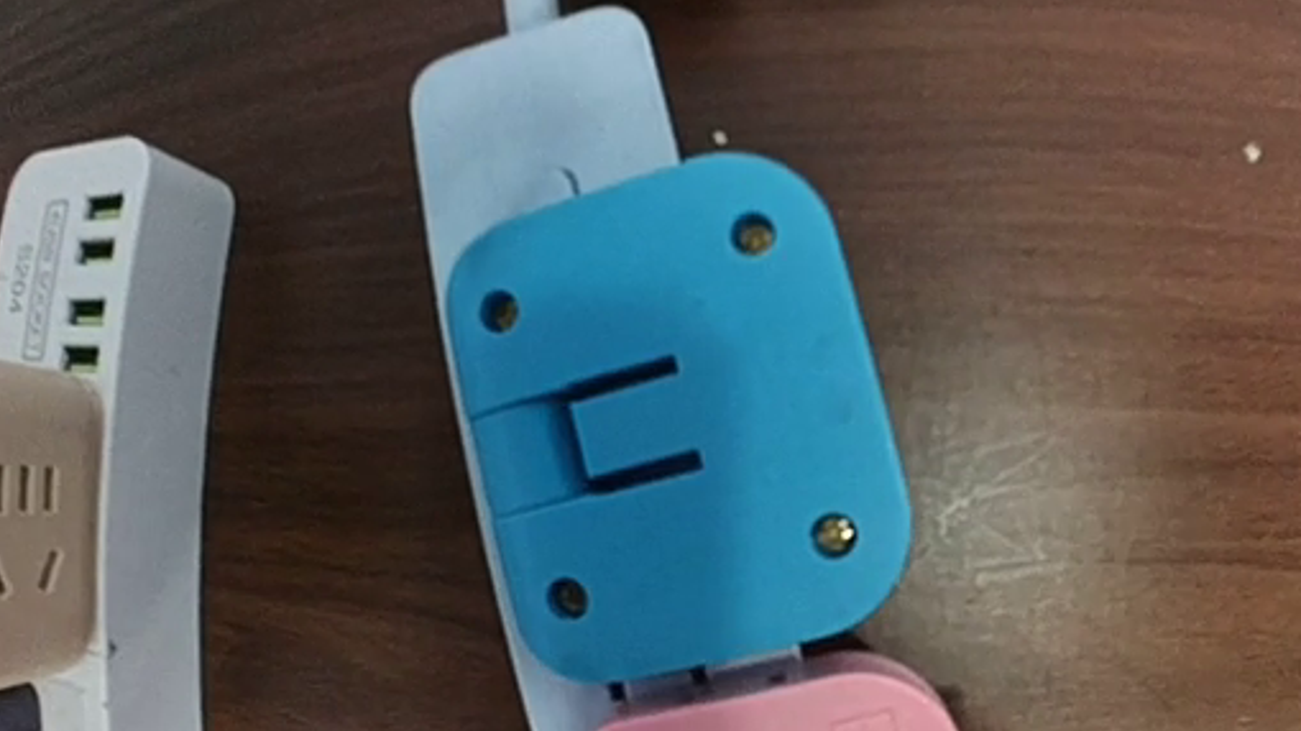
**Assuming the white power strip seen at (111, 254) stays put, should the blue plug be carried down or up in the picture to reach it?**
up

**Toward which side of the frame must the white power strip be moved to get to the blue plug? Say left or right.**
right

**Compared with 120 millimetres, is the blue plug narrower? Write 1 for yes and 0 for no.**
1

